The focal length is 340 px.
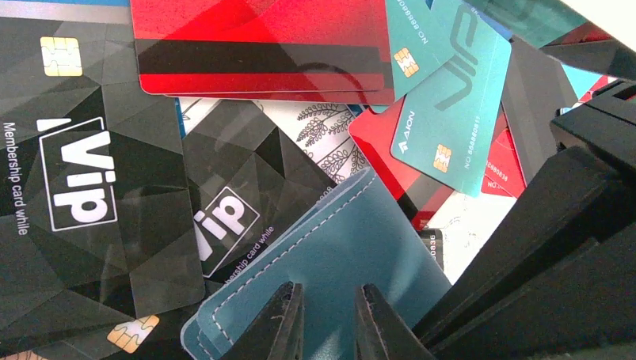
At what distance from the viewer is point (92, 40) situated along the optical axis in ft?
0.321

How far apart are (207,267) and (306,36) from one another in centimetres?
8.6

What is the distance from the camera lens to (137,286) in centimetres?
9.7

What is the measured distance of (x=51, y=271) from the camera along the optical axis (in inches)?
3.50

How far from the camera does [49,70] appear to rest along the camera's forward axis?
93 millimetres

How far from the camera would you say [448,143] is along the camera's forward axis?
150 mm

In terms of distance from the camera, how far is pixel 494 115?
16.6 centimetres

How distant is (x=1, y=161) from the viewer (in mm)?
87

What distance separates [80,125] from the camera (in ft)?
0.311

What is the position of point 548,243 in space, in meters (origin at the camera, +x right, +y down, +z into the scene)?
(0.049, 0.013, 0.071)

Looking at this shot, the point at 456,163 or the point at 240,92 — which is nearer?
the point at 240,92

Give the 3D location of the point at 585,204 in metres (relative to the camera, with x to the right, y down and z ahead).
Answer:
(0.054, 0.005, 0.068)

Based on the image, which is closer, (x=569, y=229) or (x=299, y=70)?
(x=569, y=229)

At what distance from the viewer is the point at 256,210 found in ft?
0.374

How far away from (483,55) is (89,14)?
162 mm

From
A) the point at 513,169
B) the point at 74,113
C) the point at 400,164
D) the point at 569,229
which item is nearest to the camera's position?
the point at 569,229

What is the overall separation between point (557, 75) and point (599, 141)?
0.492ft

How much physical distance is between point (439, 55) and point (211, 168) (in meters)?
0.109

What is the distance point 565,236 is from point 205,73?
0.347ft

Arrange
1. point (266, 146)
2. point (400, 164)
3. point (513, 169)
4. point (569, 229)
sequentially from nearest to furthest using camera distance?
point (569, 229), point (266, 146), point (400, 164), point (513, 169)

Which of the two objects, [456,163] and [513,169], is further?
[513,169]

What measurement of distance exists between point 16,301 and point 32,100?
52mm

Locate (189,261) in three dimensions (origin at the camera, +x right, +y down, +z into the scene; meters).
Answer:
(-0.038, 0.024, 0.103)
